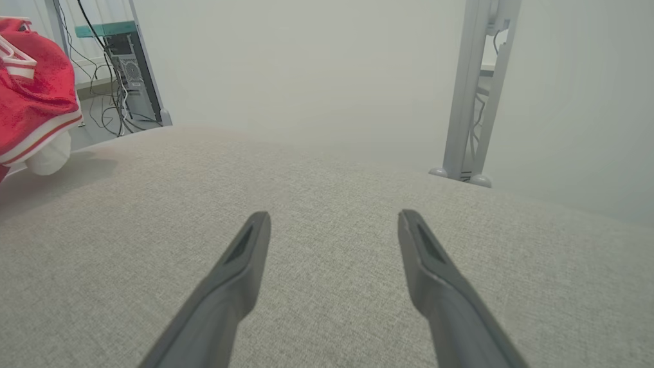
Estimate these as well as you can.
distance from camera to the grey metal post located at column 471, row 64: 521 mm
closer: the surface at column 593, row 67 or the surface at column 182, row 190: the surface at column 182, row 190
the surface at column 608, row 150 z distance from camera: 463 mm
